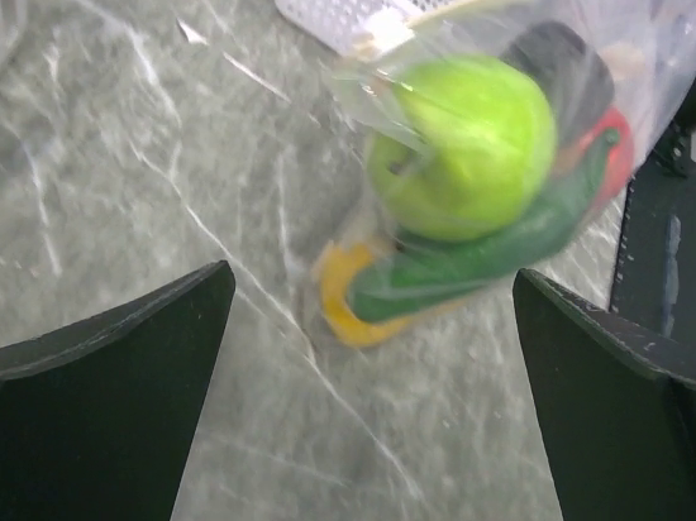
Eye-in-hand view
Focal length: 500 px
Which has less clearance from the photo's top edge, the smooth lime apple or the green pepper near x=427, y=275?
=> The smooth lime apple.
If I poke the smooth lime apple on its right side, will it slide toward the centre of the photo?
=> Yes.
